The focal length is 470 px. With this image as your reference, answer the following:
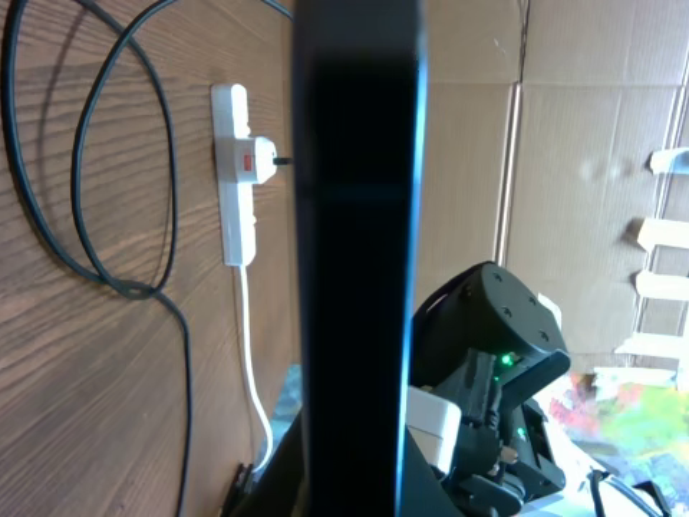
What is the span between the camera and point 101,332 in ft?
1.02

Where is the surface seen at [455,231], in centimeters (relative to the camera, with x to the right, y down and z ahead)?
(23.5, -5.6, 97.7)

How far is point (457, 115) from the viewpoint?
2.986 feet

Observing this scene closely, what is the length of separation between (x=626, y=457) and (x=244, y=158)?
1.16 m

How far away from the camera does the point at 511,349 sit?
0.23 metres

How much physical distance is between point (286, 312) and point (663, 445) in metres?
0.96

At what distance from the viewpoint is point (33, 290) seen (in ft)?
0.81

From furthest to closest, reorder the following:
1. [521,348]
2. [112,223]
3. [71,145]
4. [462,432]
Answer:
[112,223]
[71,145]
[521,348]
[462,432]

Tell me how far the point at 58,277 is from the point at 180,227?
172mm

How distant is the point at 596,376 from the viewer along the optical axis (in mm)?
1054

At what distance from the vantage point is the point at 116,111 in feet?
1.06

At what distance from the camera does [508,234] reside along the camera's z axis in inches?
38.29

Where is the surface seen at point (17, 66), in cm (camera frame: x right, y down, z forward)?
(-16.2, -9.5, 23.4)

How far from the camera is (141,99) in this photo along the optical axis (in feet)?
1.17

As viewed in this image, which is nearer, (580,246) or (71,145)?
(71,145)

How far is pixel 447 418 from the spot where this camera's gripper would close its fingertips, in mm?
71

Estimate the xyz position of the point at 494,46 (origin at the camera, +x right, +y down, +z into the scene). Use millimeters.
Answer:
(284, -400, 869)

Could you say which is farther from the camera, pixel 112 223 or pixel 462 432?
pixel 112 223

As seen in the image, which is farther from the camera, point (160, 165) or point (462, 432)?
point (160, 165)

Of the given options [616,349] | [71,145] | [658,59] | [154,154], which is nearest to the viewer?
[71,145]

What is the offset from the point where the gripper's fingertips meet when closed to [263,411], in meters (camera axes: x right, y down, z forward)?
(-0.130, 0.208, 0.647)

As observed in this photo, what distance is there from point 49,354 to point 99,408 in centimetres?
6.8

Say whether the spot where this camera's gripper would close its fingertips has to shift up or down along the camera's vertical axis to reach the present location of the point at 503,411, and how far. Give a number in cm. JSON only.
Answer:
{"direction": "down", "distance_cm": 5.3}

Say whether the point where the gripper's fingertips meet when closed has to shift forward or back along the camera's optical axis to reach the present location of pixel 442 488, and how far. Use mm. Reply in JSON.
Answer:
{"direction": "back", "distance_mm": 35}

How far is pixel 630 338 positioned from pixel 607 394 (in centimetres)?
14.8

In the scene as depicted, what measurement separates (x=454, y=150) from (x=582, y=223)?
31.2 centimetres

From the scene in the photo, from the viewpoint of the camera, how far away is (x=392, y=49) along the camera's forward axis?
1.68 inches
